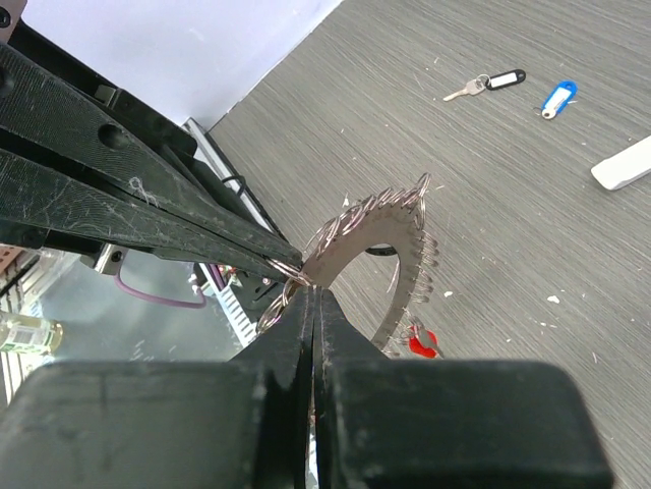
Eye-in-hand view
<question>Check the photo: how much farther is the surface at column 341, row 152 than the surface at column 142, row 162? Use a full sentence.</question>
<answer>In this image, the surface at column 341, row 152 is behind the surface at column 142, row 162 by roughly 45.5 cm.</answer>
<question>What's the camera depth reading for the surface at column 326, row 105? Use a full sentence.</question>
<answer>From the lens, the surface at column 326, row 105 is about 63.5 cm away.</answer>
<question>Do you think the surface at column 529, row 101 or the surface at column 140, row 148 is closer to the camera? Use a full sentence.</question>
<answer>Of the surface at column 529, row 101 and the surface at column 140, row 148, the camera is closer to the surface at column 140, row 148.</answer>
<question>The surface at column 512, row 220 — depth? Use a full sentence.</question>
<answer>Relative to the camera, the surface at column 512, row 220 sits at a depth of 45.6 cm.</answer>
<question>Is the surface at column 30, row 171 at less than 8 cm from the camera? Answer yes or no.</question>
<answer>No.</answer>
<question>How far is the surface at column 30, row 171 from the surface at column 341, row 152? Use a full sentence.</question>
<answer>The straight-line distance between the surface at column 30, row 171 and the surface at column 341, row 152 is 50.1 cm.</answer>
